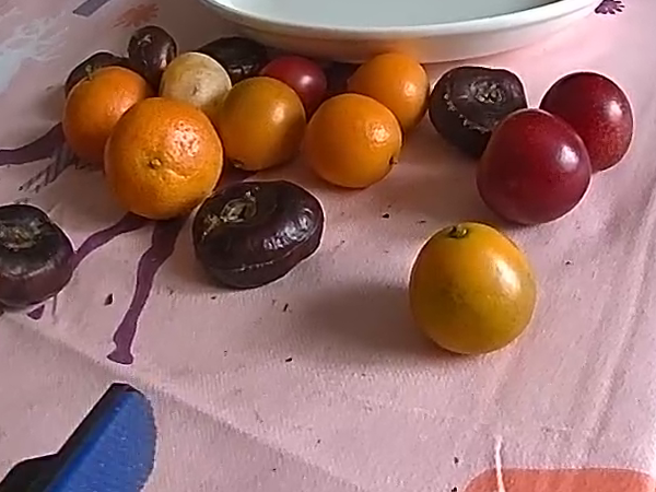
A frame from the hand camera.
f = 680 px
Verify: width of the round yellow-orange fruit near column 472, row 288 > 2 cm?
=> yes
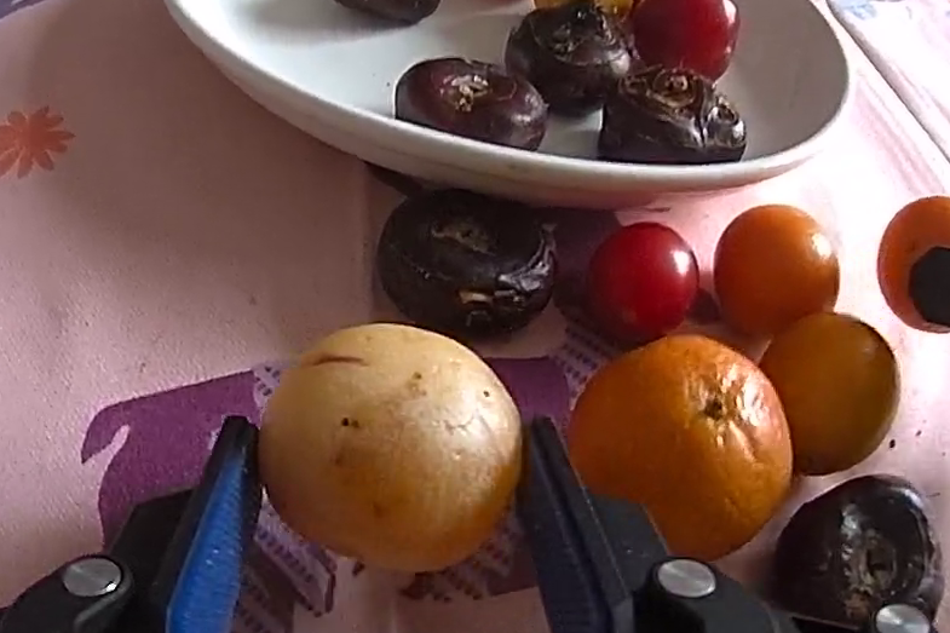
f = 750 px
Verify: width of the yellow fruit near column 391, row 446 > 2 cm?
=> yes
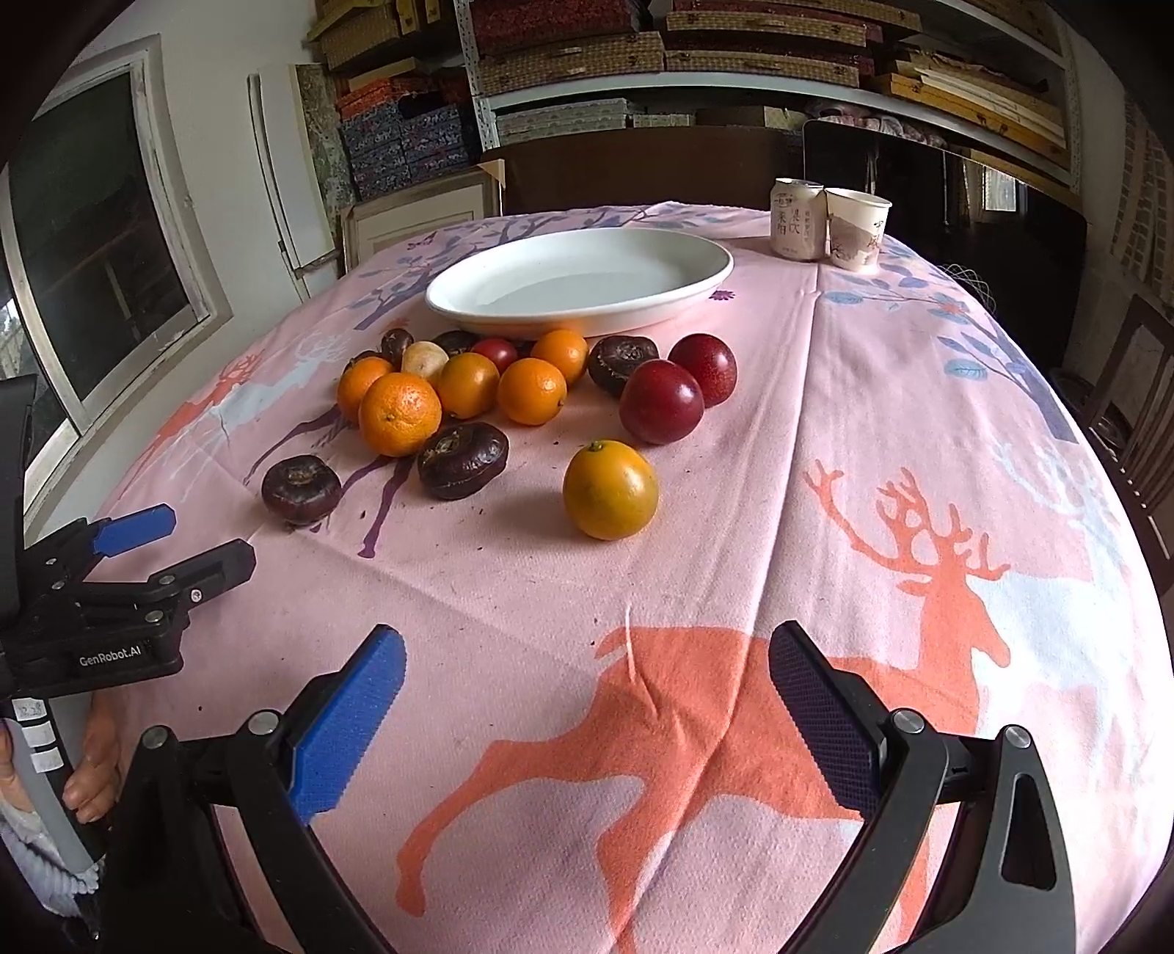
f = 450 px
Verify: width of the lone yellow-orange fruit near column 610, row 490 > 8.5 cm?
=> no
